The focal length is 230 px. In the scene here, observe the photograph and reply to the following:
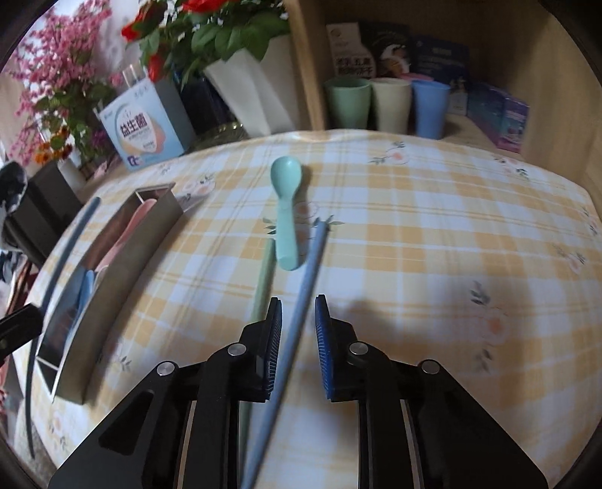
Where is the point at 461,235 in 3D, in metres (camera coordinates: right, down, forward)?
(0.145, -0.012, 0.168)

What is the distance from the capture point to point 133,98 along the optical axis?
0.371 m

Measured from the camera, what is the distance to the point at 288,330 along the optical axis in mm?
148

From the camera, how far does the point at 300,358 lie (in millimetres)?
135

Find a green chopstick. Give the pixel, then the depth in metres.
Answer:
(263, 278), 0.177 metres

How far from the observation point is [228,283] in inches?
7.20

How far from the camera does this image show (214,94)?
0.495 m

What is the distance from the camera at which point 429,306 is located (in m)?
0.138

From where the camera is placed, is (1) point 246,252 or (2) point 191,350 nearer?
(2) point 191,350

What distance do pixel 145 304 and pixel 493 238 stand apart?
332 mm

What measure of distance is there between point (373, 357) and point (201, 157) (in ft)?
1.386

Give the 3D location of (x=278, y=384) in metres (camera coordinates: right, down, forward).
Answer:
(-0.011, 0.082, 0.124)

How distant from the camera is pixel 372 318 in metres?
0.142

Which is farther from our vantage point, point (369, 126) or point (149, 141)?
point (149, 141)

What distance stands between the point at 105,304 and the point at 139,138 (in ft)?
1.723

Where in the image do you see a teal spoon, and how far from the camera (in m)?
(284, 210), 0.198 m

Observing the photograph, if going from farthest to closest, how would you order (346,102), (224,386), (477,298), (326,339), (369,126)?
(369,126), (346,102), (477,298), (326,339), (224,386)

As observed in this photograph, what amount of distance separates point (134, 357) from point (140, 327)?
3.0 cm

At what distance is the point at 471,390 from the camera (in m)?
0.092
